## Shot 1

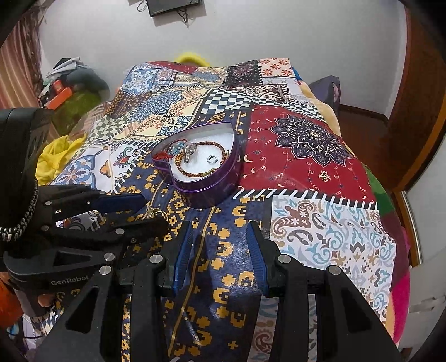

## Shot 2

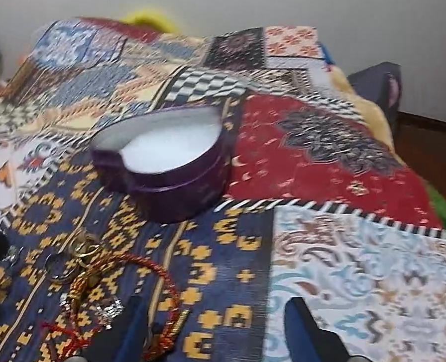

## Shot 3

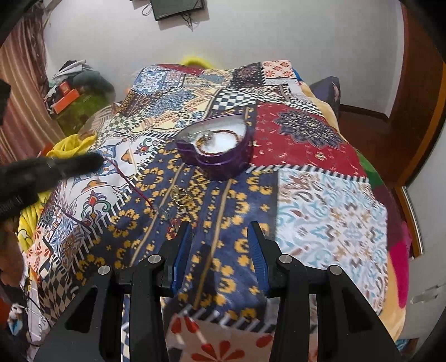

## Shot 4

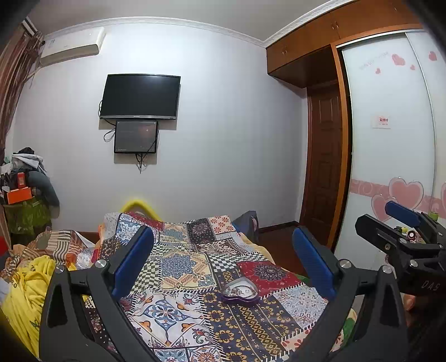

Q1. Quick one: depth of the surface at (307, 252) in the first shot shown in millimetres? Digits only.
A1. 103

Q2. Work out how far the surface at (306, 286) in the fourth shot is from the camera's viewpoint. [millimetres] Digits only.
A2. 401

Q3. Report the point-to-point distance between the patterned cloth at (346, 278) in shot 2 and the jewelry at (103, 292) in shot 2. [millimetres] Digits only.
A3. 120

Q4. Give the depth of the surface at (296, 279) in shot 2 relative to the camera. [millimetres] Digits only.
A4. 131

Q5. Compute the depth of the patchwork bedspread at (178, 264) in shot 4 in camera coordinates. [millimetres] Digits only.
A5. 522

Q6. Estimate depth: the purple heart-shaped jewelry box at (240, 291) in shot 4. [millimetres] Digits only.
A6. 390

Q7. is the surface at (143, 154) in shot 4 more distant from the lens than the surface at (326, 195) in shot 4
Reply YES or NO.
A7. NO

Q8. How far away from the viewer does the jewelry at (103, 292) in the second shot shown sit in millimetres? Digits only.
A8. 141

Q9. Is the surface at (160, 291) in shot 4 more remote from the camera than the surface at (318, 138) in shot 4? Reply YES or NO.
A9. NO

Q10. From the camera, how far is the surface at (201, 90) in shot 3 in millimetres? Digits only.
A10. 376

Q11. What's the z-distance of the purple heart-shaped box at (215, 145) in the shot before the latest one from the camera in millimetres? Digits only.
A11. 209

